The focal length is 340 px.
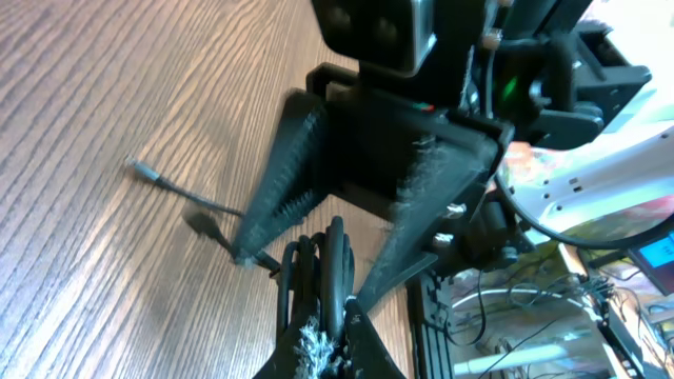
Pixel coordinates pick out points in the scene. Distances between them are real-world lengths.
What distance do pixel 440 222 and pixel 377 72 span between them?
0.247 feet

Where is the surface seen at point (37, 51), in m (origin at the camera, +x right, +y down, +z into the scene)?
(-0.245, -0.113, 0.277)

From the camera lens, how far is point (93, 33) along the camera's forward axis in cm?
32.0

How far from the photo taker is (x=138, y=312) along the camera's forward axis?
0.242 metres

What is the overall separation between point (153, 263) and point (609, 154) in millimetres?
447

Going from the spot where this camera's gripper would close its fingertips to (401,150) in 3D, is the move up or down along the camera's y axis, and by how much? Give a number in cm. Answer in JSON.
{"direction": "up", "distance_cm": 5.2}

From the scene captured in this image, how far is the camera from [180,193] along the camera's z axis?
0.307 meters

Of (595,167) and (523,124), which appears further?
(595,167)

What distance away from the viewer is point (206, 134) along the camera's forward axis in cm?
35.9

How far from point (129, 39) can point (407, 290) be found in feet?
1.444

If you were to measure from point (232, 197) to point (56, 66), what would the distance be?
17.9cm

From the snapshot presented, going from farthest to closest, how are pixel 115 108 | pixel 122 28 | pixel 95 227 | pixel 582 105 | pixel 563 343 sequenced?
pixel 563 343
pixel 122 28
pixel 115 108
pixel 95 227
pixel 582 105

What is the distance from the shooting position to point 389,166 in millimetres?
165

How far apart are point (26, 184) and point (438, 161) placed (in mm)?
270

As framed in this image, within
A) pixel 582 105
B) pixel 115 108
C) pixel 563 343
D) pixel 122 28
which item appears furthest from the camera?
pixel 563 343

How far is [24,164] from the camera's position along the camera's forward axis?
23.5cm

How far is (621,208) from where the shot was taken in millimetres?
351

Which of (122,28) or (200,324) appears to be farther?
(122,28)

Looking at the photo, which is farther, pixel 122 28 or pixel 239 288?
pixel 122 28

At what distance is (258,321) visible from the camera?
302 mm

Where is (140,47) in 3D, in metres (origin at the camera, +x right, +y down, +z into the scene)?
(-0.204, -0.147, 0.350)

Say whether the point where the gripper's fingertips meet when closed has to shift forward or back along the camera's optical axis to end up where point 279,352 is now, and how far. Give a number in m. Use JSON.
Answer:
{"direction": "back", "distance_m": 0.032}

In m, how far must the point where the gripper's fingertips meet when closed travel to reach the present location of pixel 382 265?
0.030

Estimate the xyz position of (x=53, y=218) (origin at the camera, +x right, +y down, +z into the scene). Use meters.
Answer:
(-0.196, 0.020, 0.232)

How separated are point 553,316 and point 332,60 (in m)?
1.295

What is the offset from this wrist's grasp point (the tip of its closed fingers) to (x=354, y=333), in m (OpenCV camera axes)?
(0.004, -0.004, -0.025)

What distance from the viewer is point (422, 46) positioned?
0.121 m
